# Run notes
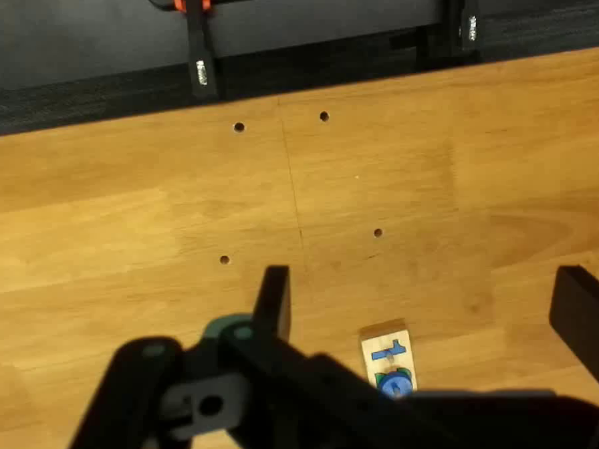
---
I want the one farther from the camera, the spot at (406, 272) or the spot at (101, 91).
spot at (101, 91)
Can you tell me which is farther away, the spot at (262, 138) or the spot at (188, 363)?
spot at (262, 138)
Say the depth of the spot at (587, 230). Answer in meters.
0.527
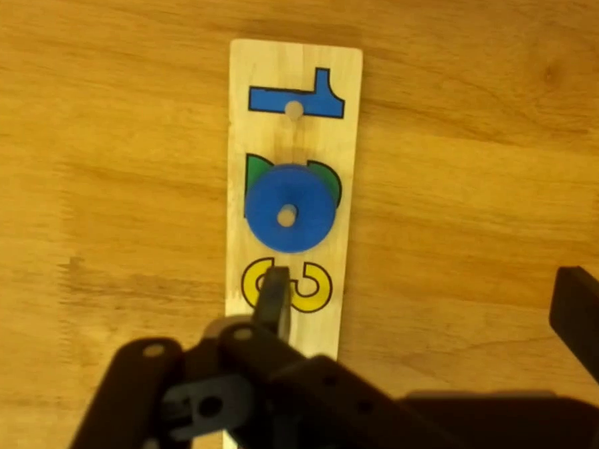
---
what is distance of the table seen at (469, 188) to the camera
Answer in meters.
0.223
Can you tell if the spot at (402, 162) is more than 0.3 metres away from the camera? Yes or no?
no
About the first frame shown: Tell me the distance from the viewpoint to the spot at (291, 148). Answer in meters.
0.483
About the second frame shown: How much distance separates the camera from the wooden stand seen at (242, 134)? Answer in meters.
0.216
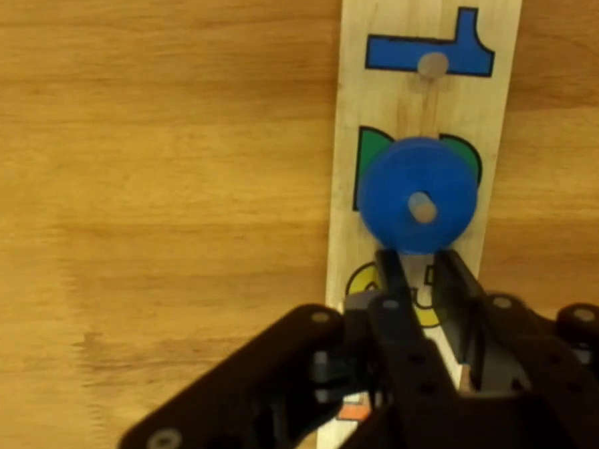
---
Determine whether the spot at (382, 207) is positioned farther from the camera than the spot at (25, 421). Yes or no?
no
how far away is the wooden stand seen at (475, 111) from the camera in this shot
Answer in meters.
0.165
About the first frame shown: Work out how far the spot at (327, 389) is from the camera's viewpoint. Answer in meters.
0.087
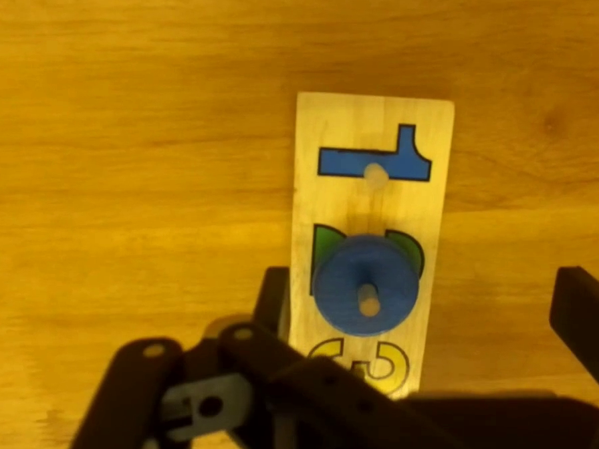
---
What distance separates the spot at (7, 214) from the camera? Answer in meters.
0.192
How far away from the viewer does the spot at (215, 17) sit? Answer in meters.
0.170
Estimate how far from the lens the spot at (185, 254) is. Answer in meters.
0.195
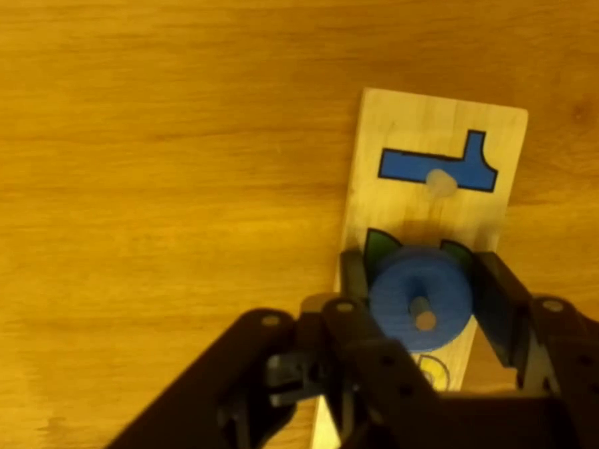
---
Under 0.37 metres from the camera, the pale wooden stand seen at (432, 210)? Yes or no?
yes
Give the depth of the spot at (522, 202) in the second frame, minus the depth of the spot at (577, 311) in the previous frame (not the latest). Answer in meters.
0.083
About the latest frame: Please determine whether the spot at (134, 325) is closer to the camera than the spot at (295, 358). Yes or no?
no
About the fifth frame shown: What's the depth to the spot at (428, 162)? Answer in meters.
0.165
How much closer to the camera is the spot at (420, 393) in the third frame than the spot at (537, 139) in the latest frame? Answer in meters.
0.083
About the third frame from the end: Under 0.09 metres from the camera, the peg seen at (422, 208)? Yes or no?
no
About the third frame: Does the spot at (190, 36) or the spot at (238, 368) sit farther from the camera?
spot at (190, 36)
